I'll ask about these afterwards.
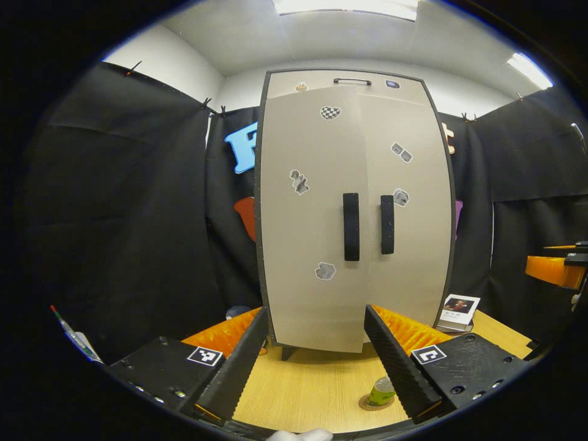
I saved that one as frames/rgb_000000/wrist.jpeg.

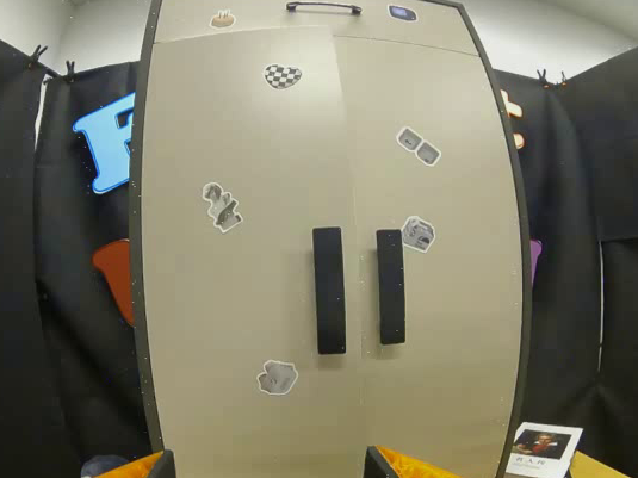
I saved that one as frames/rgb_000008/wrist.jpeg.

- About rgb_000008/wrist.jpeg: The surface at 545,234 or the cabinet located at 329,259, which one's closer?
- the cabinet located at 329,259
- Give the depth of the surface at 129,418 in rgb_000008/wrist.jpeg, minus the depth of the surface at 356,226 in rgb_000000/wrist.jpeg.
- 22.9 in
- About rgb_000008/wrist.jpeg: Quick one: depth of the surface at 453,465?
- 17.1 in
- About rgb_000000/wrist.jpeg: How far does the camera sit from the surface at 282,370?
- 17.9 in
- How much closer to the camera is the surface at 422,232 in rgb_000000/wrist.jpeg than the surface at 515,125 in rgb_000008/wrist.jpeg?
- 26.4 in
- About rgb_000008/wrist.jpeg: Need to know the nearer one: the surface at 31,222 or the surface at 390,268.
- the surface at 390,268
